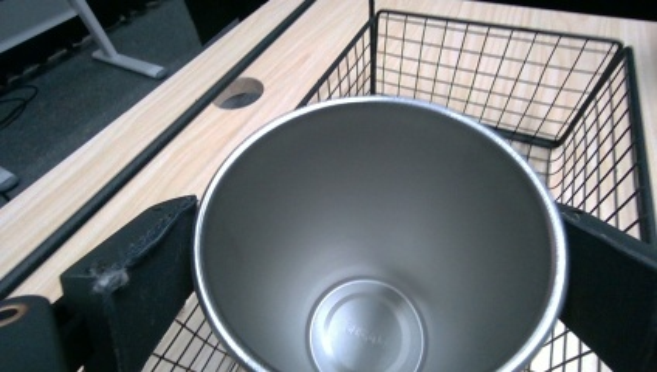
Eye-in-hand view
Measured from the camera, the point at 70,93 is 156.5 centimetres away.
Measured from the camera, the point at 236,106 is 30.6 centimetres away.
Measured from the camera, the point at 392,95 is 29.7 centimetres away.
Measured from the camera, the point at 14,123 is 145.2 centimetres away.
